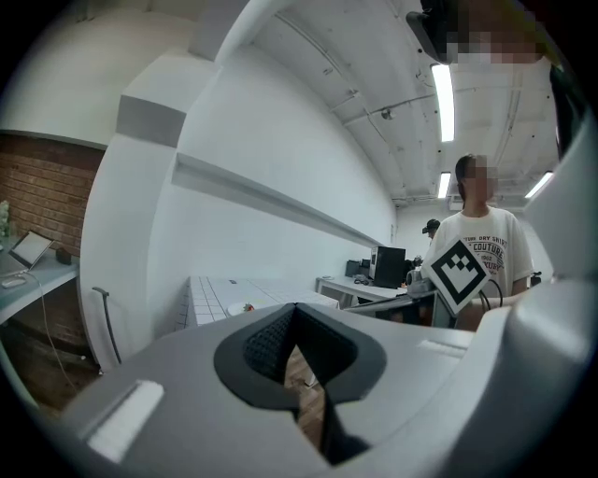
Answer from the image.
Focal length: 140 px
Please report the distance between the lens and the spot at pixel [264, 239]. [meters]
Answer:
0.96 m
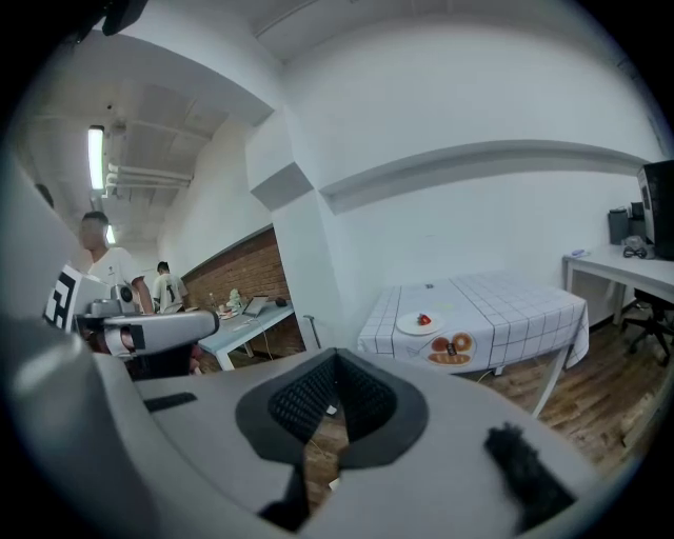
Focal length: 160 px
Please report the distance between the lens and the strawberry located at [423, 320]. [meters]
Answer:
0.46 m
